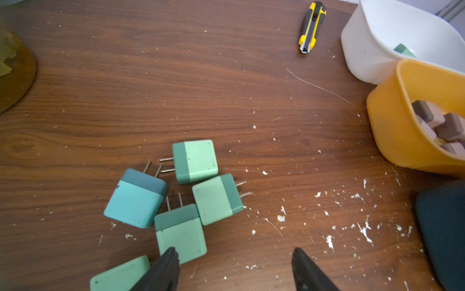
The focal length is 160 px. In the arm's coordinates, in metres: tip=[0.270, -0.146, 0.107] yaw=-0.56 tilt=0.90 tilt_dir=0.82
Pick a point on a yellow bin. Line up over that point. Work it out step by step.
Yellow bin: pixel (419, 81)
Where the gripper would land: (213, 243)
Error right in the picture ≈ 0.344 m
Error up in the picture ≈ 0.240 m
Picture right, in the arm's axes = (cos(yaw), sin(yaw)) = (cos(-0.56), sin(-0.56)) = (0.847, -0.531)
Picture up, in the arm's axes = (-sin(yaw), cos(yaw)) = (0.531, 0.847)
Move = error right * picture right + error up * picture up = 0.344 * (0.847, -0.531) + 0.240 * (0.531, 0.847) = (0.419, 0.021) m
Target = tip + move = (0.270, -0.146) + (0.419, 0.021) = (0.689, -0.125) m
Length of the move = sqrt(0.419^2 + 0.021^2) = 0.420 m
Lined up before the move (within 0.02 m)? 0.420 >= 0.02, so no
